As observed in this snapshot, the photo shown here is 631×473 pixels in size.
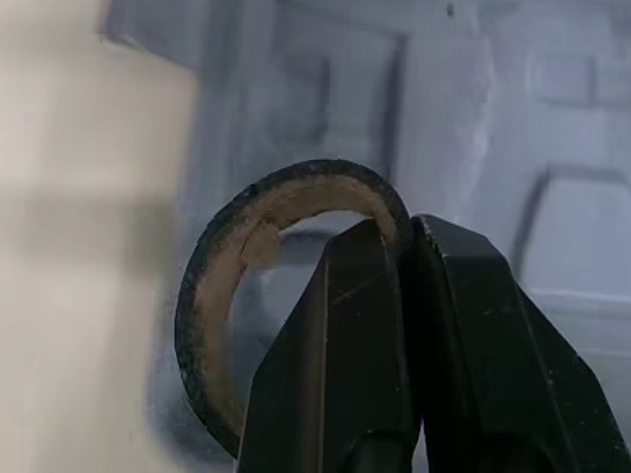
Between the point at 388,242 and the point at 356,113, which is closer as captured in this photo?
the point at 388,242

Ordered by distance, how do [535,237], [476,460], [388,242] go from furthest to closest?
[535,237]
[388,242]
[476,460]

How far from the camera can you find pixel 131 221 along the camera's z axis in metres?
0.15

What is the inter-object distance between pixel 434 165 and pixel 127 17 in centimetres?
7.2

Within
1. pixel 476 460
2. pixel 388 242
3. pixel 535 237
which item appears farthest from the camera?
pixel 535 237

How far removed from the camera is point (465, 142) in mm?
141

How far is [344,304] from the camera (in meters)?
0.07

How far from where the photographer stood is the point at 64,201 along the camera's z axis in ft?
0.50

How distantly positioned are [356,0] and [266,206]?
3.13 inches

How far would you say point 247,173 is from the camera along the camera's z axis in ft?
0.46

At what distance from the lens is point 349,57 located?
14.6 cm

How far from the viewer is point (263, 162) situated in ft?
0.46

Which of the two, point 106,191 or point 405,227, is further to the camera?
point 106,191

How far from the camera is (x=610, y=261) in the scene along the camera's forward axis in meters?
0.13

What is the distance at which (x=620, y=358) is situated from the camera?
13.0cm

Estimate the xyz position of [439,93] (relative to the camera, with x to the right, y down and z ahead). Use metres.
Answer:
(0.028, -0.032, 0.143)

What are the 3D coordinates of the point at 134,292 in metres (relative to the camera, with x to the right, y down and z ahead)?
(-0.040, 0.012, 0.145)

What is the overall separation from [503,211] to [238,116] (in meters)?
0.06

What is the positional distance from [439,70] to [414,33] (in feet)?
0.04

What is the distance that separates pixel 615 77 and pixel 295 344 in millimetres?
112

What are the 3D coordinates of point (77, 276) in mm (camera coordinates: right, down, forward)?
(-54, 9, 148)

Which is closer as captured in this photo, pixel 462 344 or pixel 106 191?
pixel 462 344

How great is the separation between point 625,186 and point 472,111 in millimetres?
37
